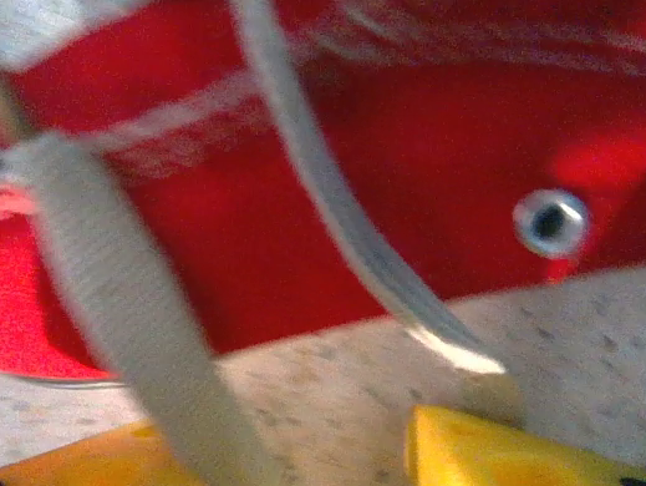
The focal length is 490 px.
Question: Estimate depth: point (543, 223). Use centimeters. Just the number.
Answer: 6.3

Question: Report the depth value at point (398, 371). Use centimeters. Just the number.
Answer: 9.8

Question: I'm wondering how far point (570, 476) is from point (594, 371). Use centimeters. Just the number.
Answer: 3.4

Question: What's the camera depth reading for point (594, 371)? Use centimeters. Just the number.
Answer: 9.3

Question: If you measured from the camera, would point (570, 476) or point (299, 466) be closer?
Answer: point (570, 476)

Question: How much distance separates the camera from point (449, 381)? Use centimeters. Just the number.
Answer: 9.6

